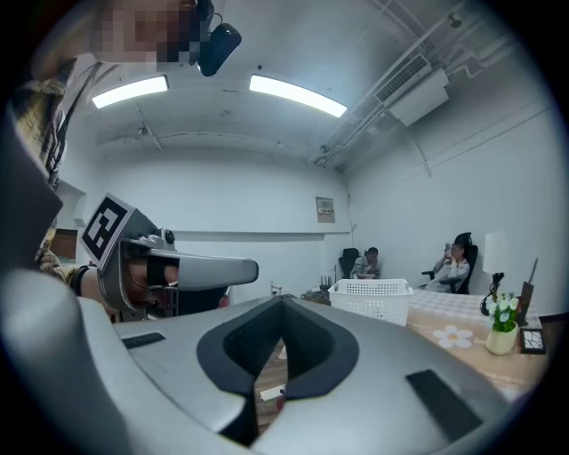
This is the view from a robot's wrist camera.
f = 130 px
How far away does the spot at x=321, y=299 sit from the point where this was shot (feet)?

Roughly 6.0 ft.

What's the length of the vector from the spot at x=340, y=250 to the spot at x=238, y=196 (feet)?

It comes to 6.7 ft.

how far is the spot at x=290, y=230 from the spot at x=274, y=235 in real life
Give it in feet.

Around 0.9 ft.

Depth estimate for the spot at x=202, y=191, please. Give it in feet.

The depth is 6.0 ft.

does the spot at x=274, y=235 exceed 11 ft in distance from the camera
Write 1 for yes and 0 for no.

0

